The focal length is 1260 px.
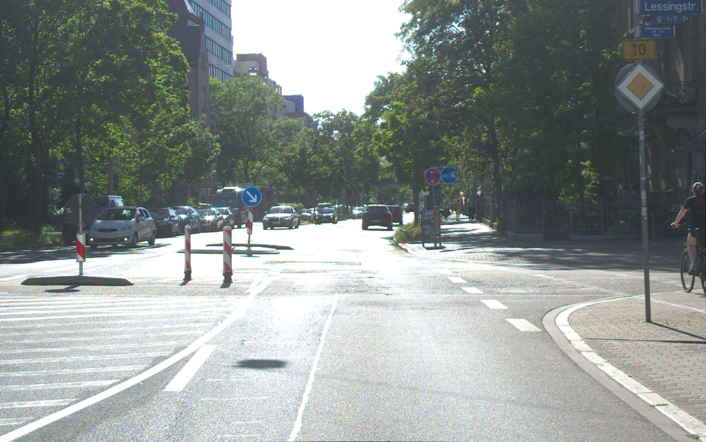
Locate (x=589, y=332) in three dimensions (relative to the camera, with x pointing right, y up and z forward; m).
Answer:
(2.74, -1.31, 14.40)

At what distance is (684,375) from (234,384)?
3.88m

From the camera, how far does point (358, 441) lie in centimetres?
793

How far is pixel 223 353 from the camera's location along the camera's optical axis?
40.2 ft

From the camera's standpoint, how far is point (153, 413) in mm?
8809

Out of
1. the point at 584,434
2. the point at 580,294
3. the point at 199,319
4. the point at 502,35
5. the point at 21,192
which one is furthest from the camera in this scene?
the point at 21,192

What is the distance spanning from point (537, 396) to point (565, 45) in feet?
126

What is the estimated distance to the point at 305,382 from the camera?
33.9ft

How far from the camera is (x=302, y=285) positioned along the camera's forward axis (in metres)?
21.9

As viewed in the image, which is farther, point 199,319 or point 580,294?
point 580,294

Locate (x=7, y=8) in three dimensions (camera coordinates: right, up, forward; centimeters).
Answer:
(-1172, 704, 4303)

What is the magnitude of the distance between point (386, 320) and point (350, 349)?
3.23 meters

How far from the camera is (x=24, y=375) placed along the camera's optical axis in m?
10.7

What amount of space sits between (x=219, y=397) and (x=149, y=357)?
2.49 metres

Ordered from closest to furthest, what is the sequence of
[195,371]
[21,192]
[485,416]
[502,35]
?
[485,416] < [195,371] < [502,35] < [21,192]

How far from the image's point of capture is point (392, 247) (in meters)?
43.1

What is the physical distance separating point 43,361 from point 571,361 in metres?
4.95

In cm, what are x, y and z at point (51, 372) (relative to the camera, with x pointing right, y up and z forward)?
(-260, -134, 1095)

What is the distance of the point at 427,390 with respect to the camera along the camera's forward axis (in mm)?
10069

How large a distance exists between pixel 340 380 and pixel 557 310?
7.28 metres

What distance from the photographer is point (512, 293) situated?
20308mm

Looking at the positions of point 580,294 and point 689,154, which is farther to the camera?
point 689,154

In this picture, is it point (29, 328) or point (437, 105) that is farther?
point (437, 105)
